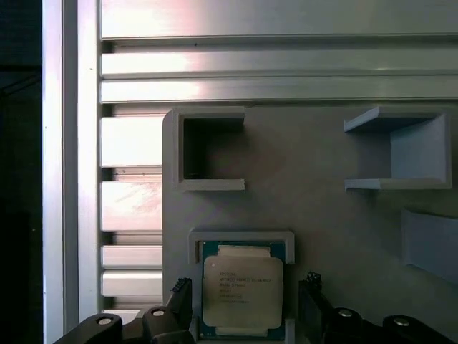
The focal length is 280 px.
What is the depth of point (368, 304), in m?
0.17
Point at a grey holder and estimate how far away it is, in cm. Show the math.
Position in the image: (412, 137)
Edges: (361, 148), (450, 148)
Apparent span = 450 − 361 = 89 px
Physical span ≈ 4.5 cm
Depth = focal length × physical span / apparent span = 280 × 4.5 / 89 = 14.2 cm
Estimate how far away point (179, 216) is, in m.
0.17
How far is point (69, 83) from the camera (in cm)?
17.7
